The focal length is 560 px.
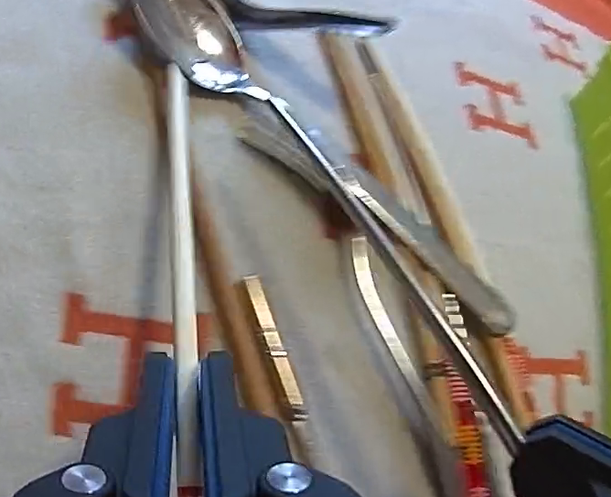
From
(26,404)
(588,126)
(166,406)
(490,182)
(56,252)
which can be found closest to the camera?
(166,406)

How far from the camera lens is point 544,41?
1.104 feet

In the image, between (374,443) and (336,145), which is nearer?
(374,443)

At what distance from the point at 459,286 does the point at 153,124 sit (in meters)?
0.13

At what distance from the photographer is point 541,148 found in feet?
0.93

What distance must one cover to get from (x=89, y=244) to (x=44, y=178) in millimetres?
29

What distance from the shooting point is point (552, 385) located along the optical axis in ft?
0.73

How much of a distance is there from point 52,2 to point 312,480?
0.692ft

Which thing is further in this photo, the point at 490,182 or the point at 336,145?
the point at 490,182

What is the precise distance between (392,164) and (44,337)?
0.15 metres

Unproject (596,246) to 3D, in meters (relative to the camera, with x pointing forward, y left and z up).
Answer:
(0.270, -0.156, -0.001)

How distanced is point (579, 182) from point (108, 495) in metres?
0.29

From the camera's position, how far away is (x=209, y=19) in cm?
20.4

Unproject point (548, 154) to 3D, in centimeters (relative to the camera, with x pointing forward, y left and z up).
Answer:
(28.2, -13.3, 4.8)

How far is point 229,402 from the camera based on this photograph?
4.06 inches

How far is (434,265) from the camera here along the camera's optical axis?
210 millimetres

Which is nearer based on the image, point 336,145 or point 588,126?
point 336,145

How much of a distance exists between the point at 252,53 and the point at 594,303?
20.1 centimetres

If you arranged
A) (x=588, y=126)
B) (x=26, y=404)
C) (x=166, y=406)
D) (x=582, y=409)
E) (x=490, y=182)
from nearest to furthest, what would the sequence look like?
1. (x=166, y=406)
2. (x=26, y=404)
3. (x=582, y=409)
4. (x=490, y=182)
5. (x=588, y=126)

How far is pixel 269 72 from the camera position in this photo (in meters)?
0.23

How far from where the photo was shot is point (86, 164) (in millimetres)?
180

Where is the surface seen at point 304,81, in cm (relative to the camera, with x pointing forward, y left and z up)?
(23.3, -0.1, 7.1)

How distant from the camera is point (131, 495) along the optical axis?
0.08 m
